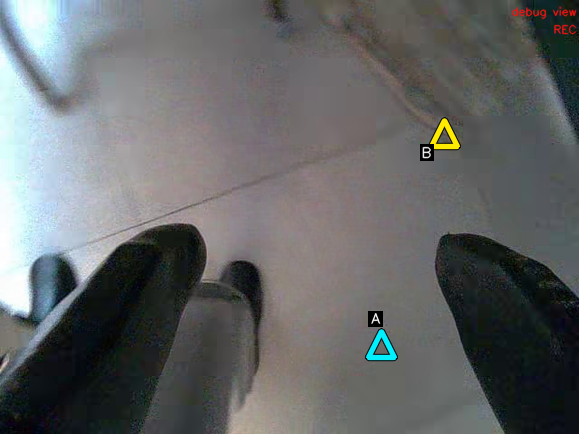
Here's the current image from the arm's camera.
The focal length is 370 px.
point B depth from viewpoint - 0.606 m
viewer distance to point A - 0.589 m
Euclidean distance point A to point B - 0.362 m
